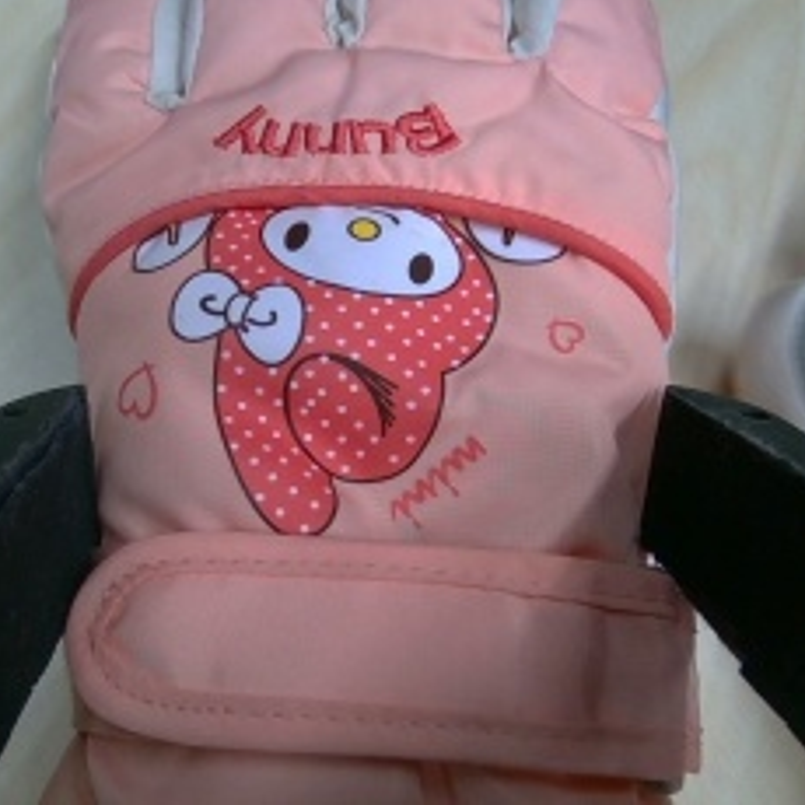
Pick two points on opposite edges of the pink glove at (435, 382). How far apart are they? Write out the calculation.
True size ≈ 7.0 cm
Opposite edges: (88, 386), (661, 380)
Size in pixels = sqrt((661 - 88)^2 + (386 - 380)^2) = 573 px
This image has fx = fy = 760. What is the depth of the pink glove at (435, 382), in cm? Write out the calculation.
Distance = focal length * true size / size in pixels = 760 * 7.0 / 573 = 9.3 cm
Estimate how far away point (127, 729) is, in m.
0.08
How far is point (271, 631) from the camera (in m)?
0.08
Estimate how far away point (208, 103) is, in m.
0.10
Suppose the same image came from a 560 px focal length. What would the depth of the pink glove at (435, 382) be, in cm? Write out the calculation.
Distance = focal length * true size / size in pixels = 560 * 7.0 / 573 = 6.8 cm
